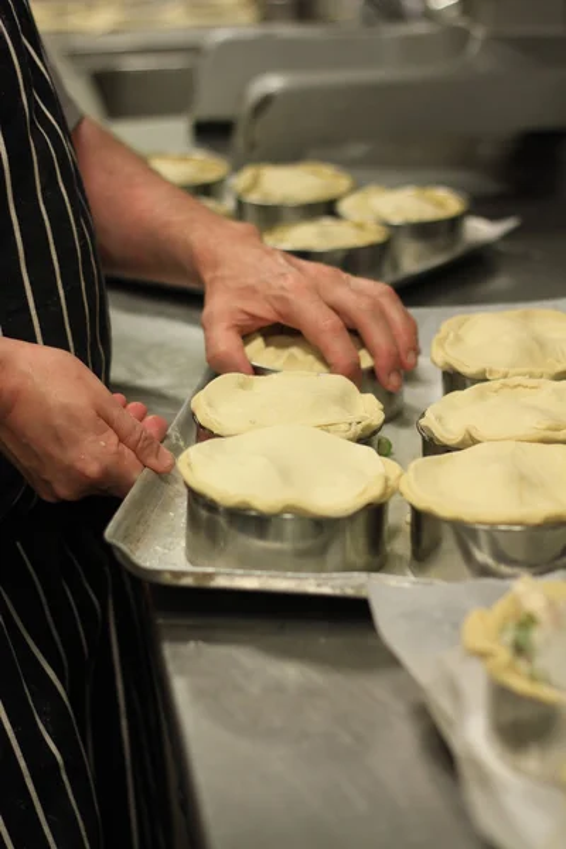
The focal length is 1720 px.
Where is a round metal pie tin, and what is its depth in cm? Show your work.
Location: (283, 539)
Edge pixels: (187, 534), (384, 545)
Size in pixels = √((384 - 187)² + (545 - 534)²) = 197 px
Actual size ≈ 9.9 cm
Depth = focal length · actual size / size in pixels = 1720 · 9.9 / 197 = 86.4 cm
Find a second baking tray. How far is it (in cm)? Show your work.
Location: (396, 280)
Edge pixels: (142, 286), (518, 224)
Size in pixels = √((518 - 142)² + (286 - 224)²) = 381 px
Actual size ≈ 30.9 cm
Depth = focal length · actual size / size in pixels = 1720 · 30.9 / 381 = 139.5 cm
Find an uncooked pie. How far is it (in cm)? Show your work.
Location: (289, 473)
Edge pixels: (178, 464), (396, 478)
Size in pixels = √((396 - 178)² + (478 - 464)²) = 218 px
Actual size ≈ 11.3 cm
Depth = focal length · actual size / size in pixels = 1720 · 11.3 / 218 = 89.2 cm
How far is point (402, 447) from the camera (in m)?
1.034
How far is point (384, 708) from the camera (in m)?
0.796
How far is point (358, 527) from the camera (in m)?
0.864
